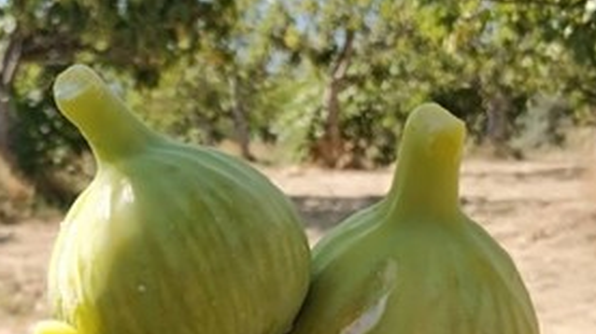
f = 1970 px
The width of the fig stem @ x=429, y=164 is 1 cm.
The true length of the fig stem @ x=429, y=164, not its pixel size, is 2 cm.
